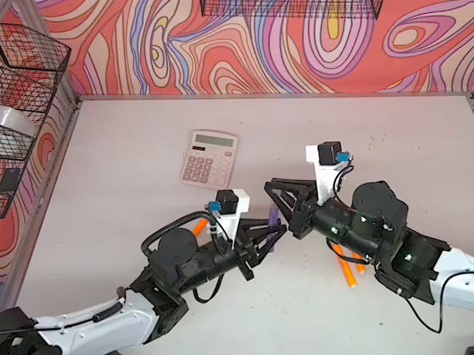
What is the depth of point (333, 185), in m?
0.657
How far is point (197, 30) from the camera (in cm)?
111.4
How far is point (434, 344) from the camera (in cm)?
82.4
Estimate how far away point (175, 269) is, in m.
0.618
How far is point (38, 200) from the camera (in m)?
1.063
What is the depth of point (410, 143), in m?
1.135
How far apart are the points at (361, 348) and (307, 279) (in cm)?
16.1
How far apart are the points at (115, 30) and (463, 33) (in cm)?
91.8
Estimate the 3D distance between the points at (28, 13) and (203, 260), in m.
0.763
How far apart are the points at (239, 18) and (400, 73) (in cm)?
49.6
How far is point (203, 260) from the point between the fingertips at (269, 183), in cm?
16.3
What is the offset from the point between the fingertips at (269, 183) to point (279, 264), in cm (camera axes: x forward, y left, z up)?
19.9, -2.5, -19.5
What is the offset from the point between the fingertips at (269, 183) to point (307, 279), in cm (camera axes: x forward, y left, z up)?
17.7, -8.3, -22.0
